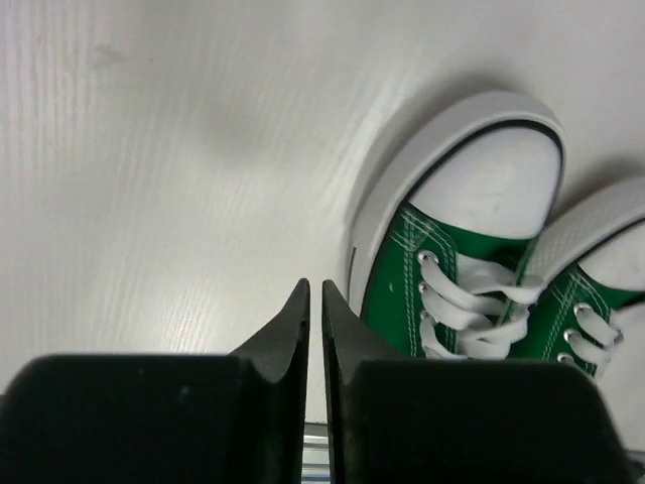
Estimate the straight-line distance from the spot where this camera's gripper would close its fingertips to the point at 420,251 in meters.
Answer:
0.06

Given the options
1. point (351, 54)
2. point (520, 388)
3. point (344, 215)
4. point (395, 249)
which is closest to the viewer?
point (520, 388)

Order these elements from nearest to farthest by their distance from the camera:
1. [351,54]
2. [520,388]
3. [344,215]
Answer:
[520,388] → [351,54] → [344,215]

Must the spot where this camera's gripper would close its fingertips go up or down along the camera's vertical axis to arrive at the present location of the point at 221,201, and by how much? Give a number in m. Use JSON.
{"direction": "up", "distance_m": 0.040}

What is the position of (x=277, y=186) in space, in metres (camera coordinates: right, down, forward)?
(-0.023, -0.029, 0.197)

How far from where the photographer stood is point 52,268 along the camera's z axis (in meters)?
0.20

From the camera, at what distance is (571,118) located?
203mm

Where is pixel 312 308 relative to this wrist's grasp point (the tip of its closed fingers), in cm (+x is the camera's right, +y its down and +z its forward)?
(-0.3, 2.1, 9.5)

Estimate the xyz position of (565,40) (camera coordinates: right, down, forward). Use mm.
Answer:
(112, -94, 181)

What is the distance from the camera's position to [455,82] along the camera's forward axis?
0.18 meters

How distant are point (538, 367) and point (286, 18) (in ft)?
0.54

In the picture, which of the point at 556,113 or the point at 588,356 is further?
the point at 588,356

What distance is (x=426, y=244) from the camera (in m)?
0.19

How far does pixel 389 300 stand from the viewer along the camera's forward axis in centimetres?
20.2

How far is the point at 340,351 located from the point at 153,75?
14.1 cm

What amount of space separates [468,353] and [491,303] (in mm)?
29

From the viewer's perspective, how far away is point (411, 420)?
0.101 ft

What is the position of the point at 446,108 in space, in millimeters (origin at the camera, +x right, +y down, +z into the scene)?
(58, -64, 186)

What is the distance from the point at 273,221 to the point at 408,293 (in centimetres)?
7.8

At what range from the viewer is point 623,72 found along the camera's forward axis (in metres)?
0.19

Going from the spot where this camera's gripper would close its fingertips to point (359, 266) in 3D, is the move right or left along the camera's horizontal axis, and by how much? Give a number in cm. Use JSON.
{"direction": "right", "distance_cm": 2.3}

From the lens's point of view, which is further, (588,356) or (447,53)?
(588,356)

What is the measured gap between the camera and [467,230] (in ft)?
0.59

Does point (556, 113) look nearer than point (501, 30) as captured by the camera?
No

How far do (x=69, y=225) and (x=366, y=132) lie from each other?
0.494 feet

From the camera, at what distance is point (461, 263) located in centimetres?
18.6

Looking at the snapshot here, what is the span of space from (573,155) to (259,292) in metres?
0.19
